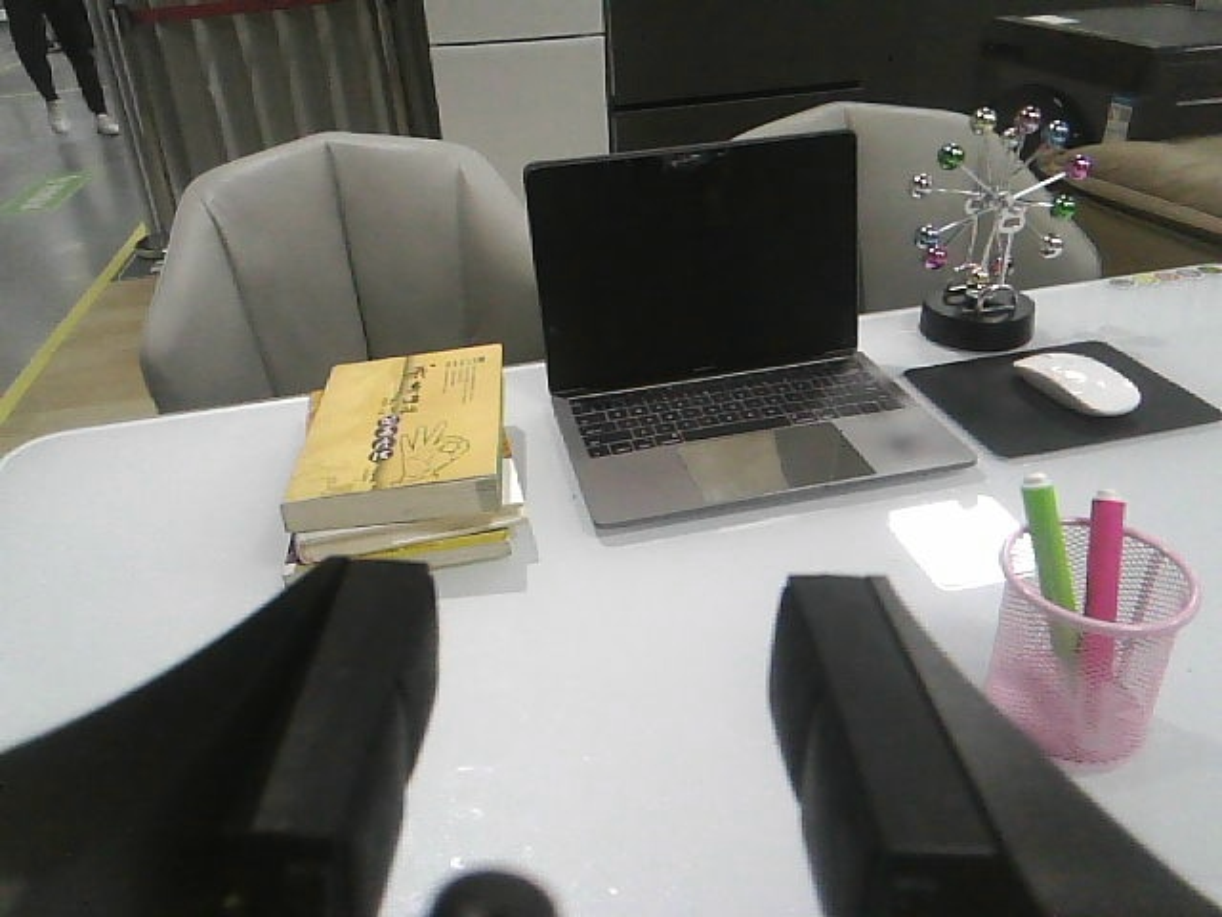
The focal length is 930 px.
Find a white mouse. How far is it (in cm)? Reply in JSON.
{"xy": [1075, 381], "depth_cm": 79.4}
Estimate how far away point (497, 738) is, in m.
0.521
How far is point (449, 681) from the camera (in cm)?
56.2
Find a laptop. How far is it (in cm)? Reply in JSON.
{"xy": [697, 266], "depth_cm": 84.0}
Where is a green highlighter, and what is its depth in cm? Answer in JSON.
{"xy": [1037, 488], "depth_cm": 48.4}
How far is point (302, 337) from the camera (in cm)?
113.4
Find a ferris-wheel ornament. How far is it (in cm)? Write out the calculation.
Location: (982, 314)
Endpoints: (941, 340), (1025, 107)
Size in the image = √((1025 − 941)² + (340 − 107)²) = 248 px
Actual size ≈ 22.2 cm
Depth = focal length × actual size / size in the image = 930 × 22.2 / 248 = 83.2 cm
